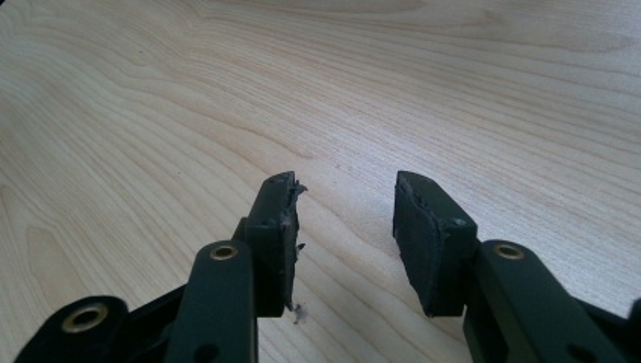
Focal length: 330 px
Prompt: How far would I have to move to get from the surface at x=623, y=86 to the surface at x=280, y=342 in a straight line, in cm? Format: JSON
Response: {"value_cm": 15.5}

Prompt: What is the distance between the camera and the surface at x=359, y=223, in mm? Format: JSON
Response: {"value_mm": 132}

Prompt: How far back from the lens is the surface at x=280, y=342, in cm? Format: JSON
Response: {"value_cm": 12.6}

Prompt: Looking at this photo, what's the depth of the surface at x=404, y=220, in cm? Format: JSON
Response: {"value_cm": 9.3}

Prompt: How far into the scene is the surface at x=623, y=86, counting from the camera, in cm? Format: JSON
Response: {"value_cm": 11.5}

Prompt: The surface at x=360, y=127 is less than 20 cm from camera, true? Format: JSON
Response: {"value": true}

